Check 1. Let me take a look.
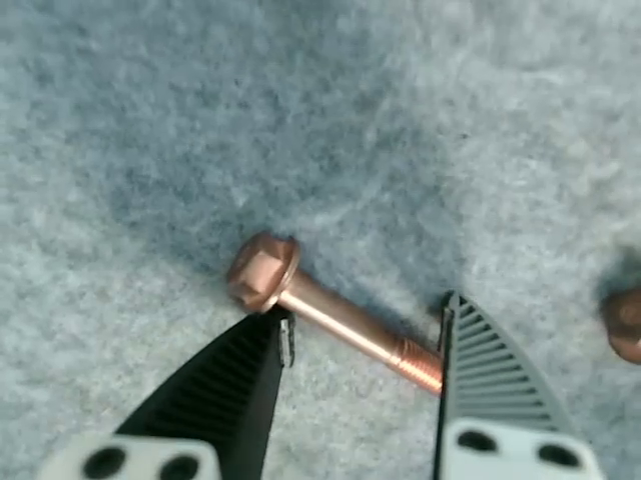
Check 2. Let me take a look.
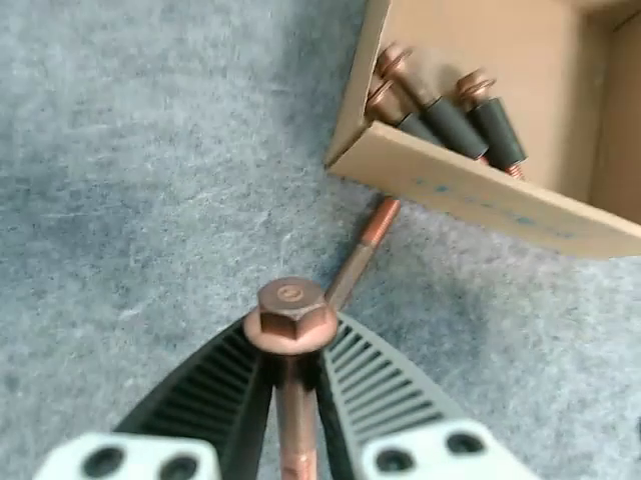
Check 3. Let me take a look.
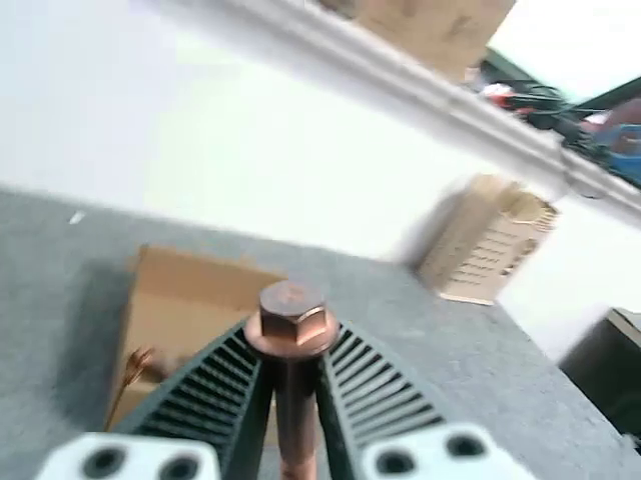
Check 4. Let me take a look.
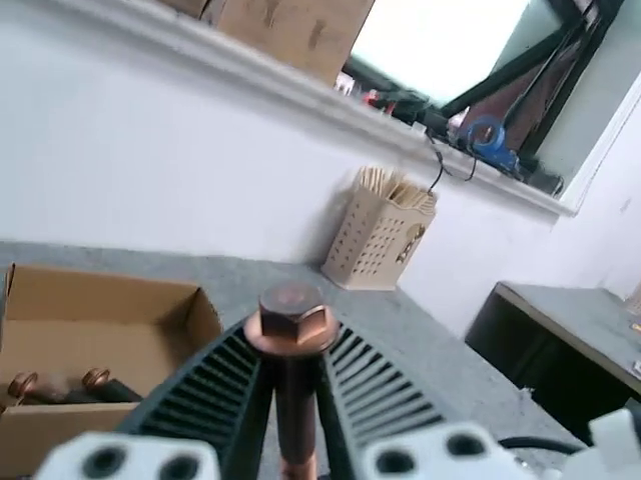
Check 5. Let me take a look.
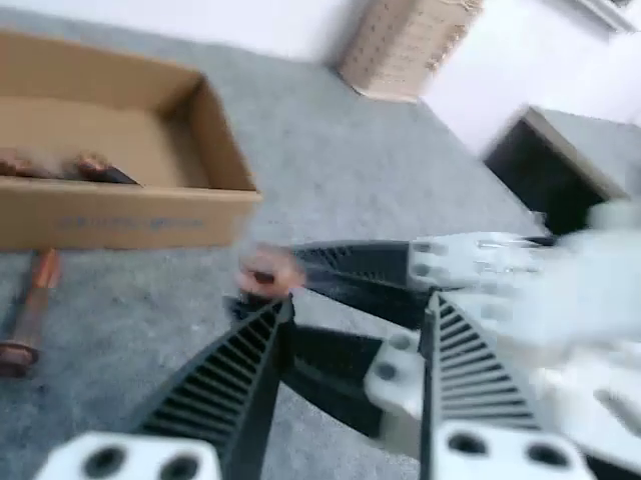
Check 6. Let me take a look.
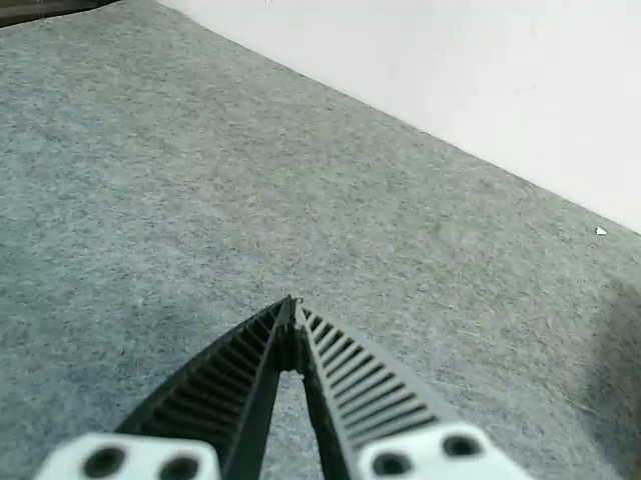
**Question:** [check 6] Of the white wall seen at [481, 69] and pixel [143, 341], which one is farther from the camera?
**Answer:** The white wall seen at [481, 69].

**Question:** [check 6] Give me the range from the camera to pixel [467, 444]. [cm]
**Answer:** That's 7.7 cm.

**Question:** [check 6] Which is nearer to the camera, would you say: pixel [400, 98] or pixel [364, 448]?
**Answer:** That would be pixel [364, 448].

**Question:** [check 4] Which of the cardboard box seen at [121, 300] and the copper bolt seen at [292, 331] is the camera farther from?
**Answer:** The cardboard box, by depth.

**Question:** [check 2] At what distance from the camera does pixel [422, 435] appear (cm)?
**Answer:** It's roughly 7.7 cm from the lens.

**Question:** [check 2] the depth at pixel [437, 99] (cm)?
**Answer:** About 21.6 cm from the camera.

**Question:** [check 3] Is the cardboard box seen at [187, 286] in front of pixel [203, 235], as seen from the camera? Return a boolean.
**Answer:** true

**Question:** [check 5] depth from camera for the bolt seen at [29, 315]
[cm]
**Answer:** Its depth is about 22.5 cm.

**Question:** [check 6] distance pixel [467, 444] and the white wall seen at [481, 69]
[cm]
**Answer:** About 39.5 cm, straight-line.

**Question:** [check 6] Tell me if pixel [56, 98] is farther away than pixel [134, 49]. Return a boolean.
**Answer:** false

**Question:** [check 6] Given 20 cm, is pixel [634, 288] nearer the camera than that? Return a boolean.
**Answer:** false

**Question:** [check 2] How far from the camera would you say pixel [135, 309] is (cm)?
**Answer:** Somewhere near 18.2 cm.

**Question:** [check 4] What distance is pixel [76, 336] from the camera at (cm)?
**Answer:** 36.6 cm.

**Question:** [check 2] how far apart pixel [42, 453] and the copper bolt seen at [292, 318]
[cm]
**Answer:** Looks like 12.7 cm.

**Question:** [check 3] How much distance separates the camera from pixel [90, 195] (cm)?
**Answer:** Close to 46.6 cm.

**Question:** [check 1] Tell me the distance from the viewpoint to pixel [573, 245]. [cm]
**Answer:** Around 11.8 cm.

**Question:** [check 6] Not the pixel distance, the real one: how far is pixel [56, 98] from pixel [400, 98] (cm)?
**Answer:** ~30.1 cm

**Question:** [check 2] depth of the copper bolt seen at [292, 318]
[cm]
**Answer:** Estimated at 10.7 cm.

